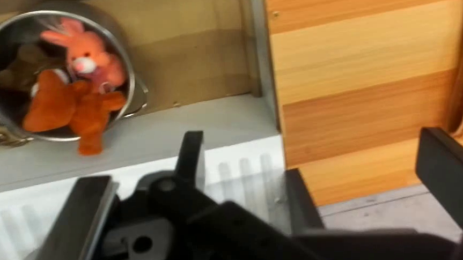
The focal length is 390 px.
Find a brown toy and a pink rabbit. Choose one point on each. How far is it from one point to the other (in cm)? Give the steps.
Brown toy: at (15, 78), depth ≈ 33.9 cm
Pink rabbit: at (94, 65), depth ≈ 34.3 cm
Difference across the image ≈ 6.7 cm
Depth difference = 34.3 - 33.9 = 0.4 cm
Straight-line distance = √(difference across the image² + depth difference²) = √(6.7² + 0.4²) = 6.7 cm
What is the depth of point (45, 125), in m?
0.329
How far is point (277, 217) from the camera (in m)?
0.361
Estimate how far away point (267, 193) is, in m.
0.352
